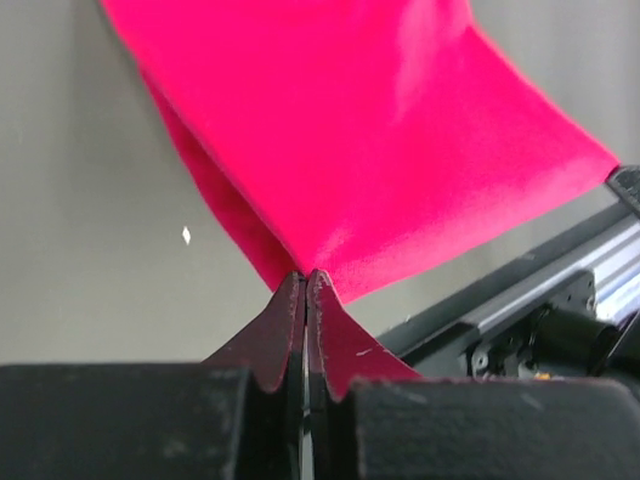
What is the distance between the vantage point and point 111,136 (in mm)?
231

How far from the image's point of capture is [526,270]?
0.46 m

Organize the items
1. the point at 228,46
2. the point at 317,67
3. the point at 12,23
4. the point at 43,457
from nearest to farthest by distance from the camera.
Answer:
the point at 43,457
the point at 12,23
the point at 228,46
the point at 317,67

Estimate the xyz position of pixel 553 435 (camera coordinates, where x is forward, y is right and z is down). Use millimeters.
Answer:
(32, 15, 13)

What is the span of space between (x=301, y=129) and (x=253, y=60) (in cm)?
4.6

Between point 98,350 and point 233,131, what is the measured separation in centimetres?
13.4

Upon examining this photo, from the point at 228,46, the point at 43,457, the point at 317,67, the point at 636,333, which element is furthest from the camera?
the point at 636,333

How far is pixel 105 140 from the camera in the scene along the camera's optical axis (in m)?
0.23

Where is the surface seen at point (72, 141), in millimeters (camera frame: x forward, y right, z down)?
(221, -119, -47)

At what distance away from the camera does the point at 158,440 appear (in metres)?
0.03

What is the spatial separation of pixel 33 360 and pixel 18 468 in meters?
0.23

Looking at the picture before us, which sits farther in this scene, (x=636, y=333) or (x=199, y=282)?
(x=636, y=333)

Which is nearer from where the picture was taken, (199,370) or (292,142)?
(199,370)

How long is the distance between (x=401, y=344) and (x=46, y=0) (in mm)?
317

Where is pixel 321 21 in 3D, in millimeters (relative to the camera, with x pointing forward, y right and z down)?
(277, 1, -130)

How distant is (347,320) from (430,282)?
0.953 ft

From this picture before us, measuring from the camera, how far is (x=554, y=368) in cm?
43.3

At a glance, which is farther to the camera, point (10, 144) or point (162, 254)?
point (162, 254)

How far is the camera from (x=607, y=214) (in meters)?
0.53

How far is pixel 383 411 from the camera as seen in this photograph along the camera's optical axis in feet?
0.11

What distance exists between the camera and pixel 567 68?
449mm

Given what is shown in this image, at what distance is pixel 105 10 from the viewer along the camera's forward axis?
0.721ft

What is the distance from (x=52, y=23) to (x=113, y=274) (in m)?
0.12
